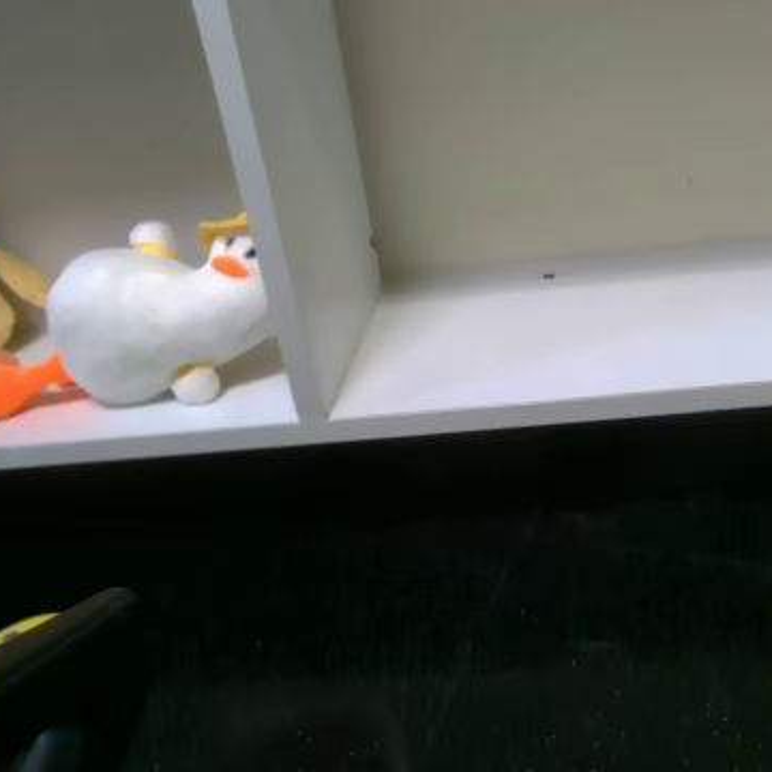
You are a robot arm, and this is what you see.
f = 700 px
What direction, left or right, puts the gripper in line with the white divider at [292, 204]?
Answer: left
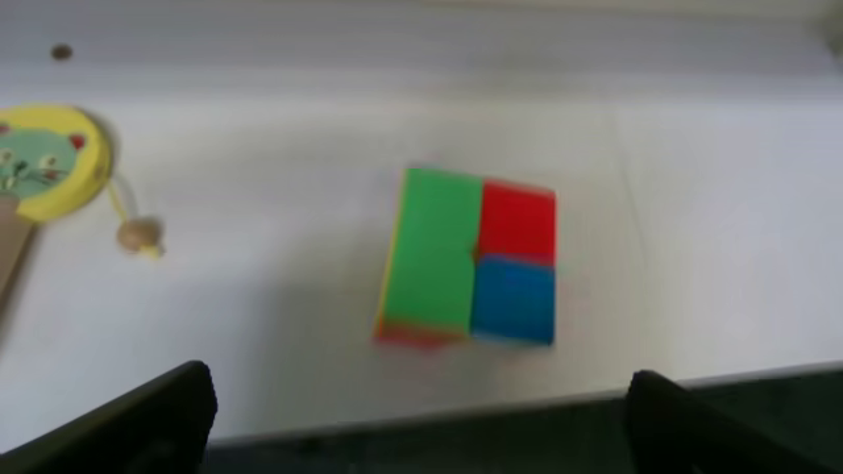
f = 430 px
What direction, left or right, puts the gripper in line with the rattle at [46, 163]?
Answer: left
